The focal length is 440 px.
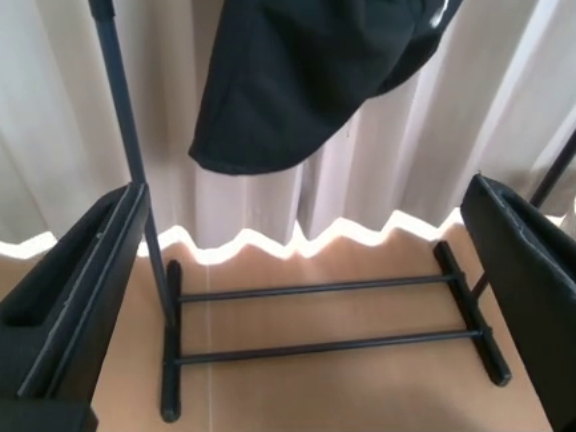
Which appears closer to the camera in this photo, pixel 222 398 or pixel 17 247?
pixel 222 398

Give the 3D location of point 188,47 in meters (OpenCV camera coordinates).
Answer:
(-0.186, -0.315, 0.793)

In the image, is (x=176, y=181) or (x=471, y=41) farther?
(x=176, y=181)

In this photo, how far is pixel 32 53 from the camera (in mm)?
783

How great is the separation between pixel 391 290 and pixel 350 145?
16.30 inches

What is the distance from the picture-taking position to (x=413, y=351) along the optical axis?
1062mm

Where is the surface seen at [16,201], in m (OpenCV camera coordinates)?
(-0.687, -0.037, 1.063)

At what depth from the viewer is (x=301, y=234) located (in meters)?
1.253

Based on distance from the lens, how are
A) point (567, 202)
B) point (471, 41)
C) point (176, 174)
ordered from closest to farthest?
point (471, 41)
point (176, 174)
point (567, 202)

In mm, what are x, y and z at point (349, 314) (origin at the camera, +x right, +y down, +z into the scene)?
(159, 256, 1127)

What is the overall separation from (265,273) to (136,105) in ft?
1.841

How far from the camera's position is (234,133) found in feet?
1.657

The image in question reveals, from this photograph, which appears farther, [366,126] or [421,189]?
[421,189]

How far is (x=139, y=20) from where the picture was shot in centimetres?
76.6

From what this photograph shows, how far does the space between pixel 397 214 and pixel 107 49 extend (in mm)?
998

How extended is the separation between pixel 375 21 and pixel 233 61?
173 mm

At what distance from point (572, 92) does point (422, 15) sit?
0.688m

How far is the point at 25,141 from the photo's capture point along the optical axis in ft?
3.034

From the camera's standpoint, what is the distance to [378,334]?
1092 millimetres

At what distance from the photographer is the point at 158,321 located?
108.3 centimetres

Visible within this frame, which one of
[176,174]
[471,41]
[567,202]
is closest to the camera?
[471,41]

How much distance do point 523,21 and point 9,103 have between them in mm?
1036

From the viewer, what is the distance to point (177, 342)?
1.027 metres
